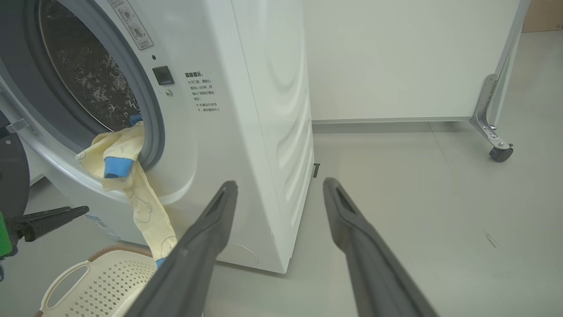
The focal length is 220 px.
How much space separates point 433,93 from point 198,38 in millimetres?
805

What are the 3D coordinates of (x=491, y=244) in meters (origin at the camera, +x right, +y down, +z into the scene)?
(0.474, 0.199, 0.475)

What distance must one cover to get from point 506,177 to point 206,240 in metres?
0.860

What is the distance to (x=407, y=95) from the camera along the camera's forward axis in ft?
2.478

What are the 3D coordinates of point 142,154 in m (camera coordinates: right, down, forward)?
(-0.242, -0.004, 0.369)

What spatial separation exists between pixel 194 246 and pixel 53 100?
0.568 m

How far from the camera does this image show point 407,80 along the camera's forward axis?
2.386 ft

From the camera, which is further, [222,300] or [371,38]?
[371,38]

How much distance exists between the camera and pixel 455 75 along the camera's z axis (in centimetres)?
69.3

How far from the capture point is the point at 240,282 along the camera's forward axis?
1.666 feet

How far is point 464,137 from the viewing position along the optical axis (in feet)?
2.526

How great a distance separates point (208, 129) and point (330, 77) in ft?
2.005

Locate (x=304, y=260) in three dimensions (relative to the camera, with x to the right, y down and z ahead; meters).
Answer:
(0.052, 0.250, 0.523)

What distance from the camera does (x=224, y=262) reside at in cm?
52.9

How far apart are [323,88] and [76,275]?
2.786 feet

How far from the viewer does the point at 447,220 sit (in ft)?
1.770

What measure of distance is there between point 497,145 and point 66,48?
112.6cm

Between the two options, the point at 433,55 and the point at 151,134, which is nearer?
the point at 151,134

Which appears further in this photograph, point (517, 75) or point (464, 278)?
point (517, 75)

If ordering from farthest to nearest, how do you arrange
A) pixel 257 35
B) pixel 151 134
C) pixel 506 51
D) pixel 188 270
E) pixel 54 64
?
pixel 506 51 → pixel 54 64 → pixel 151 134 → pixel 257 35 → pixel 188 270

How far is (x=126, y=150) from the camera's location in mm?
367

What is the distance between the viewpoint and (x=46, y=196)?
35.22 inches

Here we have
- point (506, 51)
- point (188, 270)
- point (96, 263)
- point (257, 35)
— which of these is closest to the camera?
point (188, 270)
